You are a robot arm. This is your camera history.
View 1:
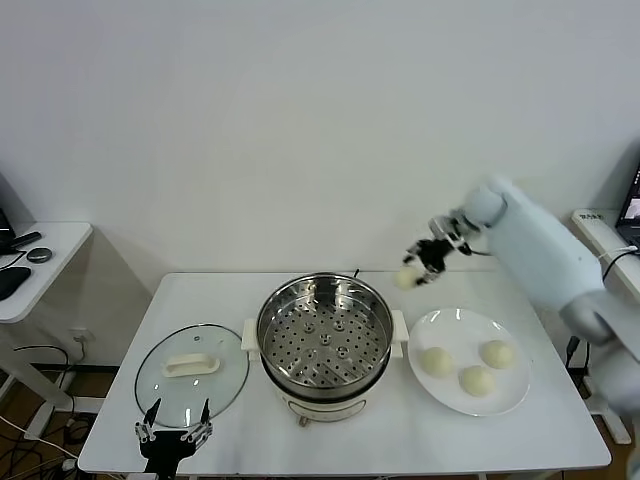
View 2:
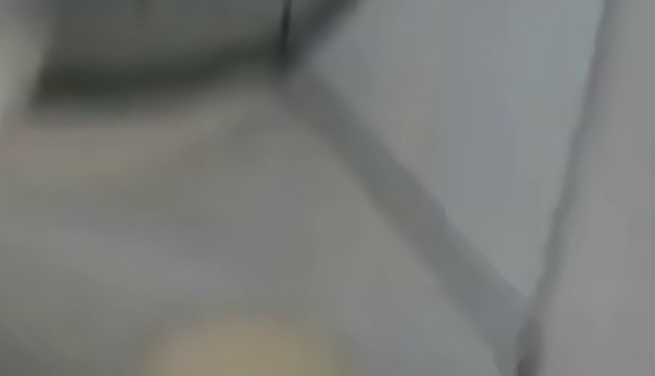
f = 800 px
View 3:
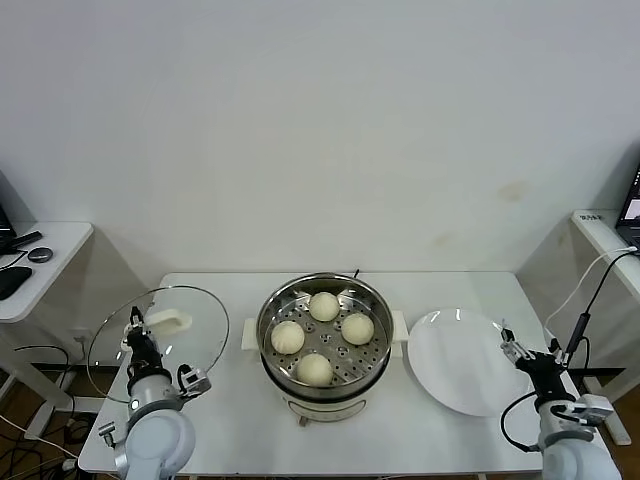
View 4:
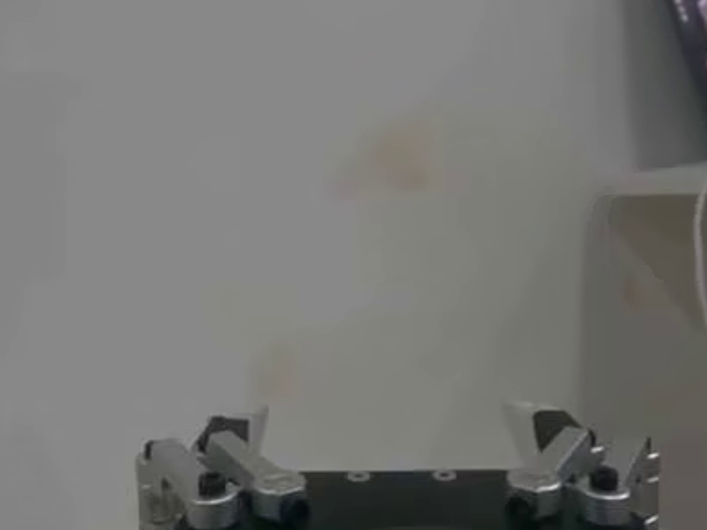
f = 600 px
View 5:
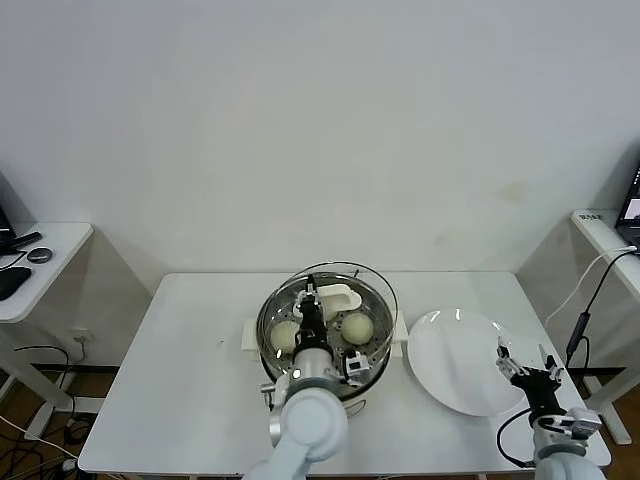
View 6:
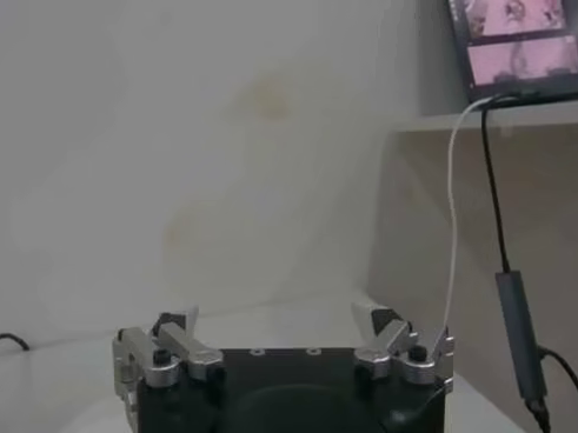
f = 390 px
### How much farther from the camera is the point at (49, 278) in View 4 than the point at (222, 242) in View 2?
0.173 metres

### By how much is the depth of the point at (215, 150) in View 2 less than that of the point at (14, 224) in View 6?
0.127 metres

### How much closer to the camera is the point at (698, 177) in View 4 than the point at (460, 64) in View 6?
0.133 metres

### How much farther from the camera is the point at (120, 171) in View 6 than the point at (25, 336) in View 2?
0.220 metres

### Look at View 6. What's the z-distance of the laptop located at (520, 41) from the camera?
approx. 0.624 metres

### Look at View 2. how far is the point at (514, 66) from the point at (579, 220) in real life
approx. 0.097 metres

